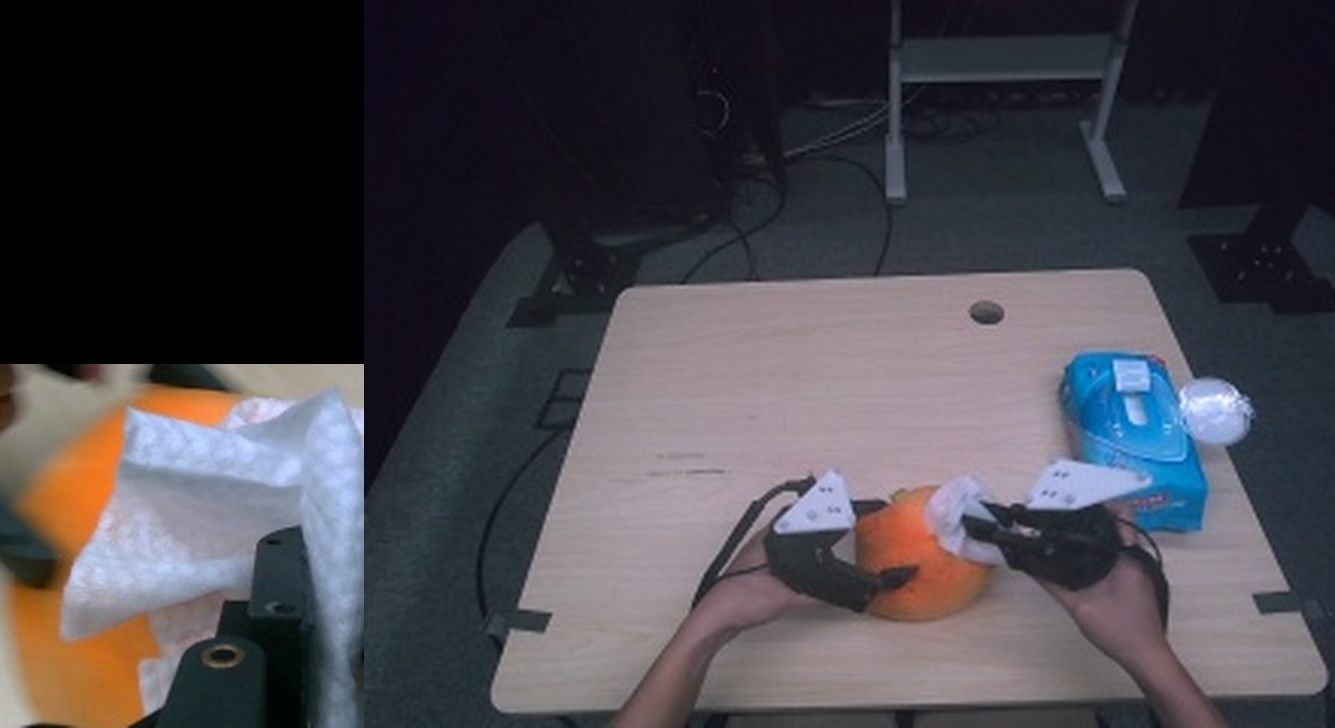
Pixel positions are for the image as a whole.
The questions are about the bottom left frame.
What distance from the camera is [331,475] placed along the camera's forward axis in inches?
3.42

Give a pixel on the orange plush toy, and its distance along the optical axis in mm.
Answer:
(49, 606), 123 mm

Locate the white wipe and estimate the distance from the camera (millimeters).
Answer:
[301, 485], 94 millimeters

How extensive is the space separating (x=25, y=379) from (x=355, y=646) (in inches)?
13.34

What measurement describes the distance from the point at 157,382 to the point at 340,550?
0.120m

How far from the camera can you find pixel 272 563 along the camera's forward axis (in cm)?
8.6

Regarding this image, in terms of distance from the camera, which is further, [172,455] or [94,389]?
[94,389]

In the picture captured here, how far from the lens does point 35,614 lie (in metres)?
0.125

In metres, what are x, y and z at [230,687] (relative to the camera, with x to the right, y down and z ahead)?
(0.006, 0.016, 0.062)

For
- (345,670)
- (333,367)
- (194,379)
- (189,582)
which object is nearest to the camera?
(345,670)

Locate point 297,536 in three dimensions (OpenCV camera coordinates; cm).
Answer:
(2.1, -0.2, 9.5)

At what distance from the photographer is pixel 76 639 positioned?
11.0cm

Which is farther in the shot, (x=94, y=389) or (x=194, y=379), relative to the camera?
(x=94, y=389)

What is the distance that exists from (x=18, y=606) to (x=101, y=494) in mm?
35

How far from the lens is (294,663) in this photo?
71mm

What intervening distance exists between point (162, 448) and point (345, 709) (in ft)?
0.185

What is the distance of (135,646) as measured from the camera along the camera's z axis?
11.6cm

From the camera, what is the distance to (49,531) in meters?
0.128

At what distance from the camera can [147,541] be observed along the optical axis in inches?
4.36
